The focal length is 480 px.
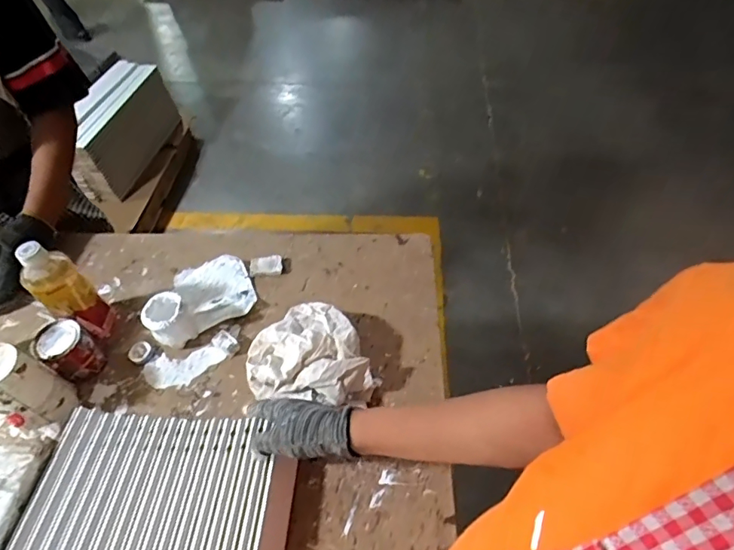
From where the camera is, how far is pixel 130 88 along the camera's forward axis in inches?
87.42

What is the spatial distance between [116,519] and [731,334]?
24.60 inches

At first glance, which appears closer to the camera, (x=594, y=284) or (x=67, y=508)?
(x=67, y=508)

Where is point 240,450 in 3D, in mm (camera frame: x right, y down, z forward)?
(-152, 212, 576)

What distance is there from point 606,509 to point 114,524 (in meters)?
0.557

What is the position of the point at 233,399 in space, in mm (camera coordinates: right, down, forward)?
(-188, 176, 674)

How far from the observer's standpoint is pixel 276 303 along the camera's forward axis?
77.4 centimetres

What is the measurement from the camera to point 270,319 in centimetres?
75.6

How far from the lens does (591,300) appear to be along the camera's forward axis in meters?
1.832

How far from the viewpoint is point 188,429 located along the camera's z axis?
23.81 inches

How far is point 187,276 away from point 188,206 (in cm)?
199.7

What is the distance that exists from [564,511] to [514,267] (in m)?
1.817

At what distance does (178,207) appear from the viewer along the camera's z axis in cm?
261.1

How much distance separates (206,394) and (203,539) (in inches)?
7.53

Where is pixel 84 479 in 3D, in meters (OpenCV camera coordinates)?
(-0.344, 0.249, 0.583)

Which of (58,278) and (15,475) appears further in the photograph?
(58,278)

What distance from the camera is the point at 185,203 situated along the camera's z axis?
264.2cm

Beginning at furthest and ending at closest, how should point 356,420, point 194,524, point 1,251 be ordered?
point 1,251 > point 194,524 > point 356,420

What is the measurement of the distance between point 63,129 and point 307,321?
2.005ft

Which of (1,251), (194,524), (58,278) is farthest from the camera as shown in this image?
(1,251)

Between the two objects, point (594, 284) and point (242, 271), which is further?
point (594, 284)

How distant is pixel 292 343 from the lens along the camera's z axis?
67.1 cm

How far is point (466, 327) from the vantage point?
1733 mm
